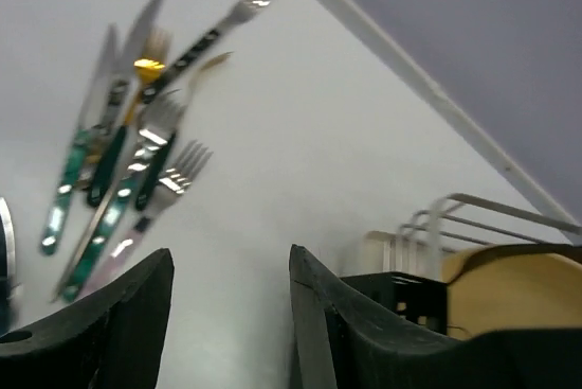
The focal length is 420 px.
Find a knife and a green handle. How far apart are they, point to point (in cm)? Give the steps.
Knife: at (93, 104), depth ≈ 38.9 cm
Green handle: at (58, 212), depth ≈ 35.7 cm
Difference in the image plane ≈ 10.1 cm
Depth difference = 38.9 − 35.7 = 3.2 cm
Total distance = √(difference in the image plane² + depth difference²) = √(10.1² + 3.2²) = 10.6 cm
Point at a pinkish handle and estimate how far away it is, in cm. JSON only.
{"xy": [108, 270], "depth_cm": 35.6}
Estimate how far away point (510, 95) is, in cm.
49.4
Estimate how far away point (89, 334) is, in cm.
7.4
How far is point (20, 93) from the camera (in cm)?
37.4
